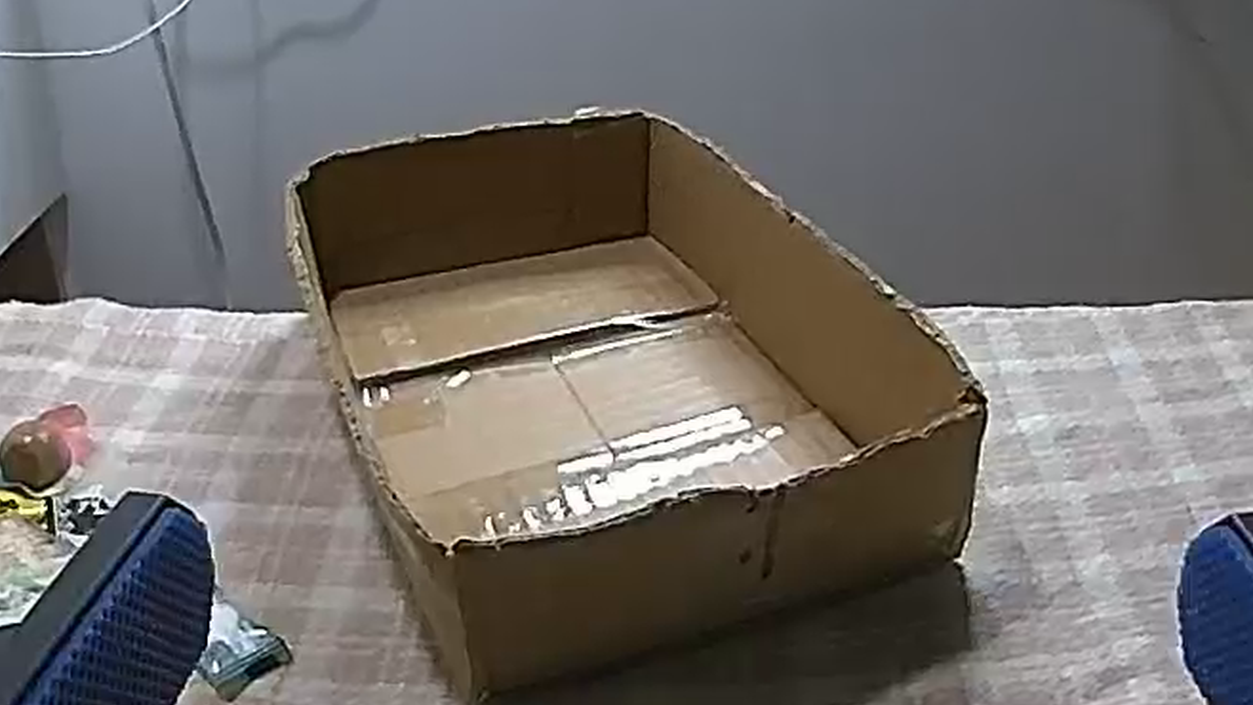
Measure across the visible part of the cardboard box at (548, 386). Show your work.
Real span ≈ 19.1 cm
Edge pixels: (354, 445), (883, 287)
Span in pixels = sqrt((883 - 354)^2 + (445 - 287)^2) = 552 px
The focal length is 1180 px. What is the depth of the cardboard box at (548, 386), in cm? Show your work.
Depth = focal length * real span / span in pixels = 1180 * 19.1 / 552 = 40.8 cm
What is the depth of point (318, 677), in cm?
29.8
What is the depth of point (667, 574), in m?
0.284
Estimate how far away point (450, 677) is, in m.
0.301
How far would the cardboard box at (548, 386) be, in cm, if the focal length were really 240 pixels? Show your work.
Depth = focal length * real span / span in pixels = 240 * 19.1 / 552 = 8.3 cm
